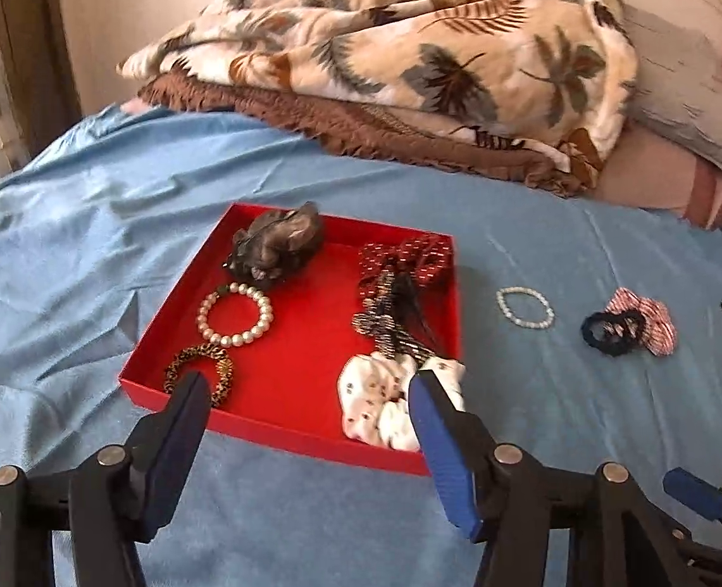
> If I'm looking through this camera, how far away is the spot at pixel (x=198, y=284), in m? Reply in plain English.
The distance from the camera to the spot at pixel (x=198, y=284) is 0.33 meters.
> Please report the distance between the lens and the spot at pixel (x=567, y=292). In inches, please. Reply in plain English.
In this image, the depth of the spot at pixel (x=567, y=292) is roughly 16 inches.
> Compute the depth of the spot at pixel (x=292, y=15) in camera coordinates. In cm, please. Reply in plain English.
The distance from the camera to the spot at pixel (x=292, y=15) is 51 centimeters.
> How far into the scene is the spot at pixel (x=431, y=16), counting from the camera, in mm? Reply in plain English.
In this image, the depth of the spot at pixel (x=431, y=16) is roughly 479 millimeters.
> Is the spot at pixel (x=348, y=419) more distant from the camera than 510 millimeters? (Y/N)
N.
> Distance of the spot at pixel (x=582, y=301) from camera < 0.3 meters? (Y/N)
N.
